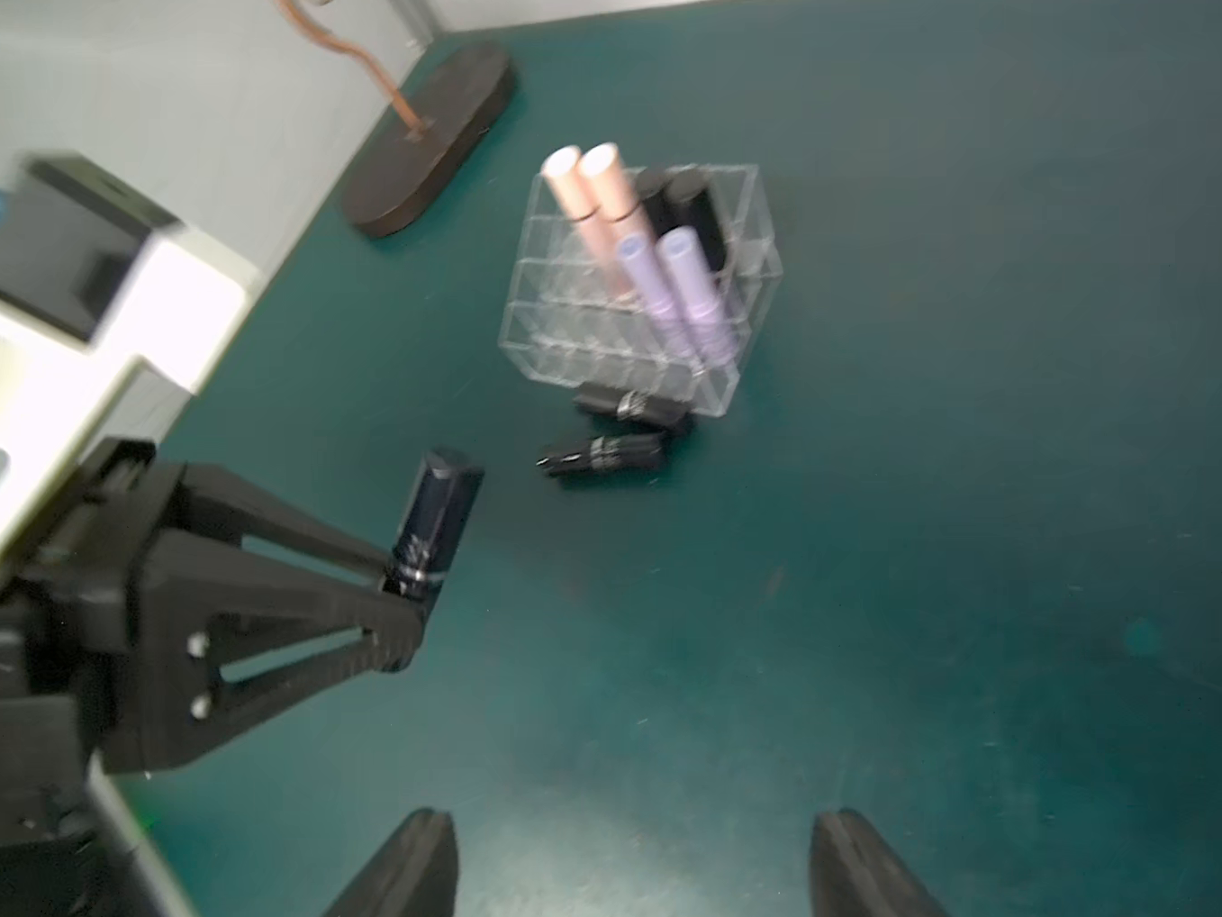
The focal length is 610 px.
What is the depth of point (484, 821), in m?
0.31
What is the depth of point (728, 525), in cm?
32.1
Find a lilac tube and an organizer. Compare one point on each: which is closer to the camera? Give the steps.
Lilac tube: pixel (682, 250), depth: about 29.5 cm
Organizer: pixel (628, 351), depth: about 39.1 cm
Compare the depths: 29.5 < 39.1
Closer: lilac tube
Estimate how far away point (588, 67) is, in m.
0.56
